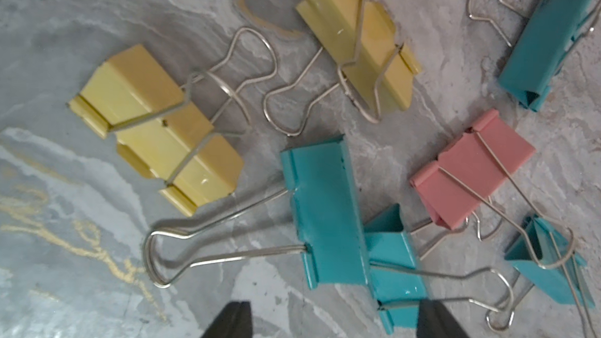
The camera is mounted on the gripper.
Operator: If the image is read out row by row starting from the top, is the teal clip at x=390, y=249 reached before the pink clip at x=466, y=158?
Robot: No
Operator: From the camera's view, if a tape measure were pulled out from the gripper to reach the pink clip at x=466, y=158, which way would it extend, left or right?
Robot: Right
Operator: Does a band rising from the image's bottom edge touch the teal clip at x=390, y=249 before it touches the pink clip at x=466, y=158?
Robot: Yes
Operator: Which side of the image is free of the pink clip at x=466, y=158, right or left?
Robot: Left
